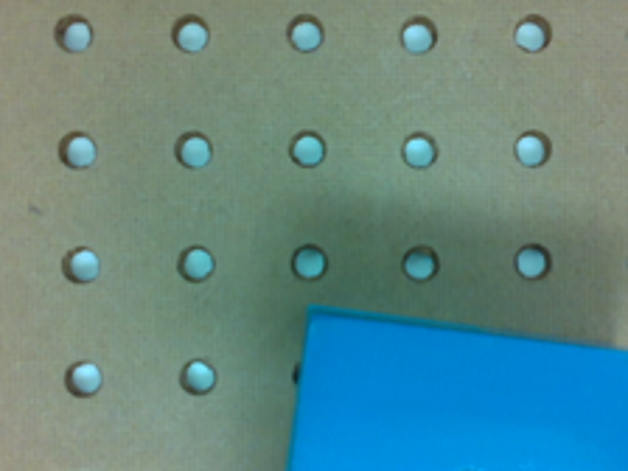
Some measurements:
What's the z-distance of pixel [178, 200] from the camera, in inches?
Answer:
7.5 in
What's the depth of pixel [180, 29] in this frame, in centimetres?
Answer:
19.4 cm
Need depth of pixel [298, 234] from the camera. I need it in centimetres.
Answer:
19.2 cm
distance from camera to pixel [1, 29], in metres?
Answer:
0.191 m
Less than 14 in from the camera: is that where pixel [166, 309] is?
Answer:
Yes
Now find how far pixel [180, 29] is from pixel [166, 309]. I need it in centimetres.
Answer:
6.2 cm
